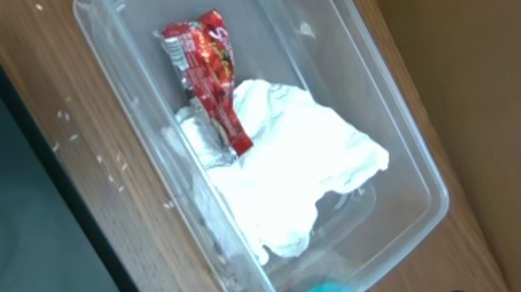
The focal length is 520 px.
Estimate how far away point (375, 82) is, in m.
0.45
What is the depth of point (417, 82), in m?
0.59
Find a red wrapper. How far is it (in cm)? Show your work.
Pixel: (195, 40)
Edges: (190, 21), (231, 146)
Apparent size = sqrt((231 - 190)**2 + (146 - 21)**2) = 132 px
Physical size ~ 11.9 cm
Depth = focal length * physical size / apparent size = 520 * 11.9 / 132 = 46.9 cm
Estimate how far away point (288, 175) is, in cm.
46.9
